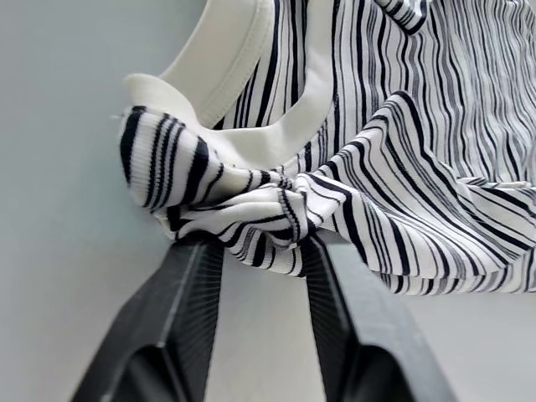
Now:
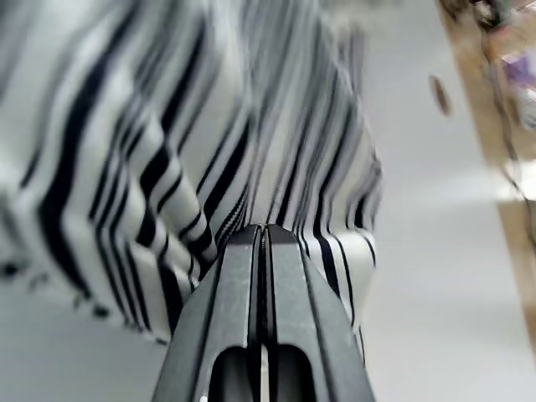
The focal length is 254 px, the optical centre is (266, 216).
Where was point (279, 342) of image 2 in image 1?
on the gripper
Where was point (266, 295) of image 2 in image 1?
on the gripper
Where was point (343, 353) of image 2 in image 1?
on the gripper
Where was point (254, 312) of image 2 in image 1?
on the gripper
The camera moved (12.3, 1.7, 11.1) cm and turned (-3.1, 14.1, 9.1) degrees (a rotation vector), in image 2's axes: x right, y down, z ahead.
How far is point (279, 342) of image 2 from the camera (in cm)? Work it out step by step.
Match in image 1: it moves with the camera, so can't triangulate
Estimated depth ≈ 5.5 cm
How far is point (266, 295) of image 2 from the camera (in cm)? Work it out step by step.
Match in image 1: it moves with the camera, so can't triangulate
Estimated depth ≈ 6.5 cm
